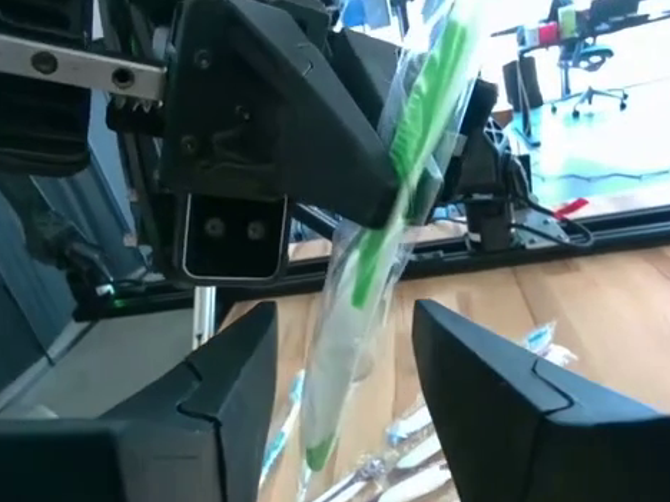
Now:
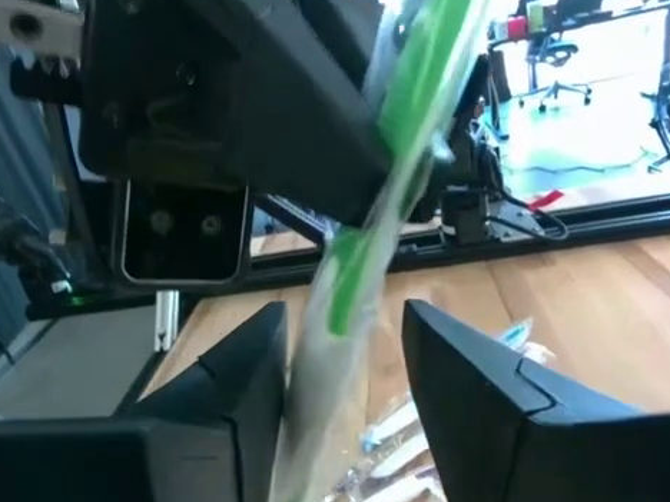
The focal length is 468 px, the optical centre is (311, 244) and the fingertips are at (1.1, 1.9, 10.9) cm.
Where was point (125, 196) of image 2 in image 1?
[186, 206]
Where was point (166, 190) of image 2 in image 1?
[218, 201]
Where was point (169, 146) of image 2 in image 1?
[229, 167]
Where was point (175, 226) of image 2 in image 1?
[225, 231]
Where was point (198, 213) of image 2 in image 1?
[244, 220]
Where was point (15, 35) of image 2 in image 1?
[114, 84]
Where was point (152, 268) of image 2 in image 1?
[207, 267]
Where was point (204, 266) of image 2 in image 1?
[249, 266]
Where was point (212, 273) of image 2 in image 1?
[256, 272]
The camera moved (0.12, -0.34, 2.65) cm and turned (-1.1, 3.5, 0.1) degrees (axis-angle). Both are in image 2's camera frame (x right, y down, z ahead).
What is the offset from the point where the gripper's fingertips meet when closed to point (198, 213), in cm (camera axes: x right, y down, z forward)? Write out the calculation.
Same point in image 1: (244, 220)
Lens distortion: small, but there's too little parallax to triangulate reliably
Estimated depth ≈ 15.6 cm
Right of the camera = (x − centre x) × depth ÷ focal length = (198 − 311) × 15.6 ÷ 468 = -3.8 cm
Down from the camera = (y − centre y) × depth ÷ focal length = (213 − 244) × 15.6 ÷ 468 = -1.0 cm
From the fingertips = (right, down, depth) − fingertips = (-3.8, -1.0, 15.6) − (1.1, 1.9, 10.9) = (-4.9, -2.9, 4.7) cm
Between the fingers? no
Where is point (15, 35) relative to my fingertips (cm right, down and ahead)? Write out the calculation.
Same point in image 1: (114, 84)
Lens distortion: small
Corrected for the turn = (114, 84) rotated by (1.1, -3.5, -0.1) degrees = (78, 70)
Disparity in x = 78 − 15 = 63 px
Pixels from centre = 78 − 311 = -233 px
Depth = (focal length × move right − pixels from centre × move ahead) ÷ disparity = (468 × 0.12 − (-233) × 2.65) ÷ 63 = (56.16 − (-617.45)) ÷ 63 = 673.61 ÷ 63 = 10.7 cm
Right of the camera ≈ -6.9 cm
Down from the camera ≈ -4.9 cm
From the fingertips = (right, down, depth) − fingertips = (-6.9, -4.9, 10.7) − (1.1, 1.9, 10.9) = (-8.0, -6.8, -0.2) cm
Between the fingers? no
